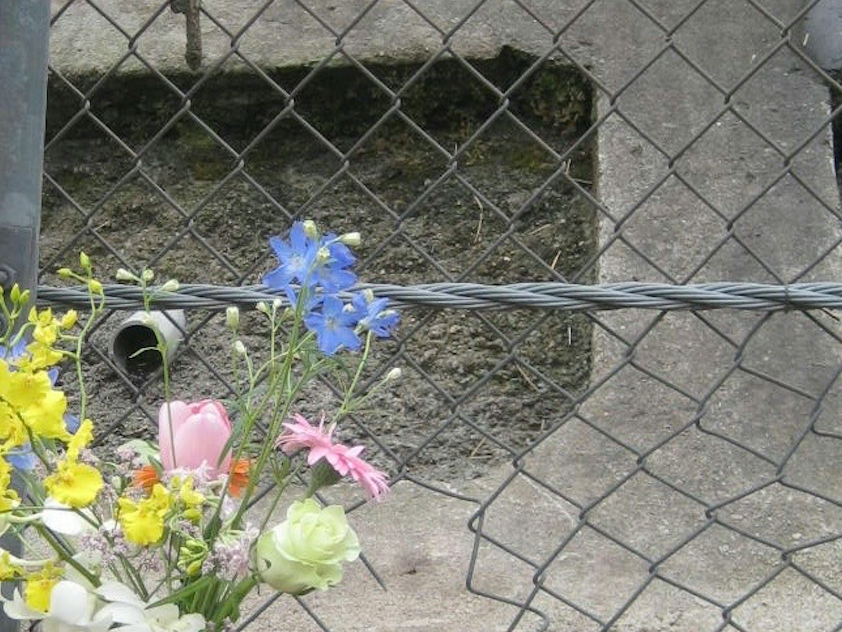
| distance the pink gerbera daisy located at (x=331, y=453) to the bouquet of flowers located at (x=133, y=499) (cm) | 13 |
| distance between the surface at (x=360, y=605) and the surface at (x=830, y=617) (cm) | 43 |
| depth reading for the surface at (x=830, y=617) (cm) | 212 |
